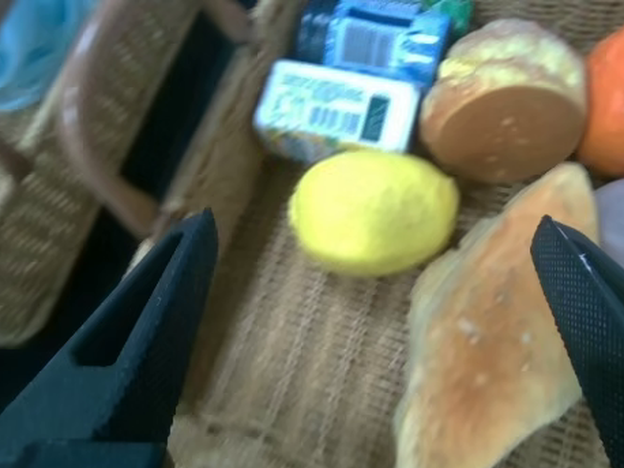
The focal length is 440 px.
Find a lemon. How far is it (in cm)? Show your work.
Location: (373, 199)
Edges: (289, 206), (454, 221)
Size in the image = sqrt((454 - 289)^2 + (221 - 206)^2) = 166 px
Real size ≈ 7.7 cm
Depth = focal length * real size / size in the image = 440 * 7.7 / 166 = 20.4 cm
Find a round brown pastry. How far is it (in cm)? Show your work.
Location: (503, 111)
Edges: (475, 178), (543, 30)
Size in the image = sqrt((543 - 475)^2 + (178 - 30)^2) = 163 px
Real size ≈ 7.2 cm
Depth = focal length * real size / size in the image = 440 * 7.2 / 163 = 19.4 cm
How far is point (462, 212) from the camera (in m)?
0.242
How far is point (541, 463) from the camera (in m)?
0.213
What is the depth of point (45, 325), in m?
0.266
